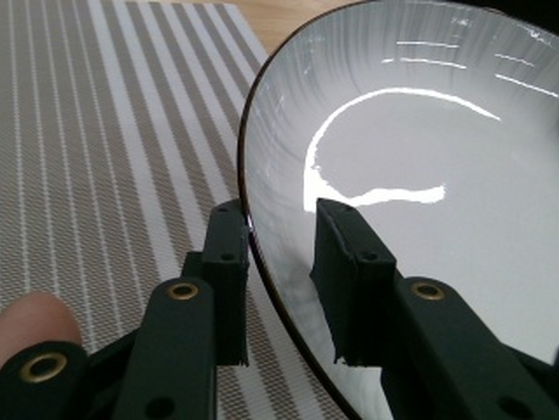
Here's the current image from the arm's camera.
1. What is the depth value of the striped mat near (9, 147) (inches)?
Looks like 8.6 in.
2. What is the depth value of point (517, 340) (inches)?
Looks like 5.7 in.
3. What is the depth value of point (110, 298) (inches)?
Looks like 7.3 in.
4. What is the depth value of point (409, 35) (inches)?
Looks like 7.4 in.
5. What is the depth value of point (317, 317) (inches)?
Looks like 3.9 in.
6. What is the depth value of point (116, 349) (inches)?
Looks like 2.5 in.
